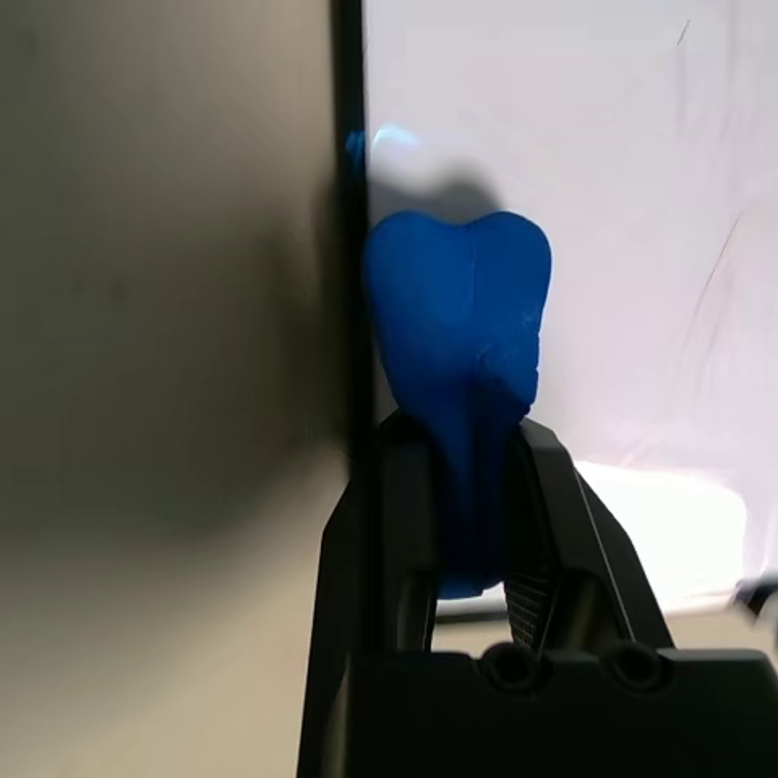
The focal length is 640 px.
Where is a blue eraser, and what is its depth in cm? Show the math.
Location: (457, 349)
Edges: (457, 224), (457, 595)
Span in the image = 595 - 224 = 371 px
Physical span ≈ 6.8 cm
Distance = focal length * physical span / span in the image = 640 * 6.8 / 371 = 11.7 cm
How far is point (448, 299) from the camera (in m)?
0.12
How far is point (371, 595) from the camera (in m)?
0.08
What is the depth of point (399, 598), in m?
0.08
